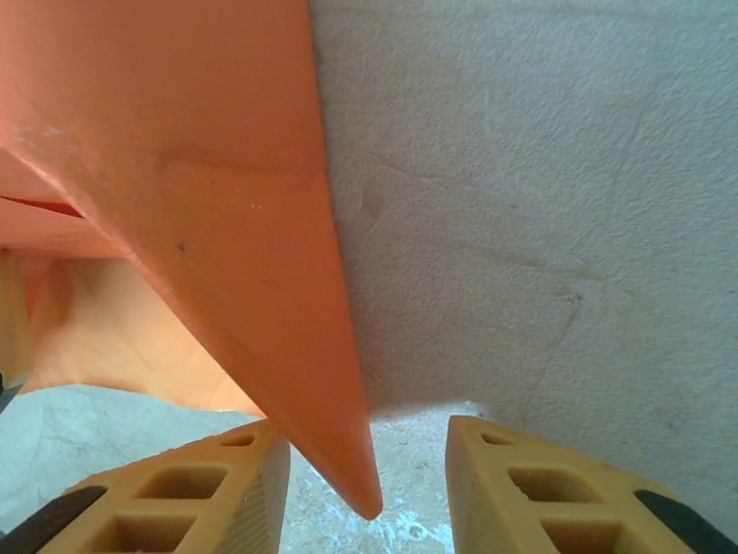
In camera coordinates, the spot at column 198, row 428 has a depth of 16 cm.
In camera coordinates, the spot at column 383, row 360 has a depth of 11 cm.
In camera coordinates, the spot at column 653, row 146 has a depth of 7 cm.
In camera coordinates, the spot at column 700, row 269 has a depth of 7 cm.
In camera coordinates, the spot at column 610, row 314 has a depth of 8 cm.
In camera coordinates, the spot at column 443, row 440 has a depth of 11 cm.
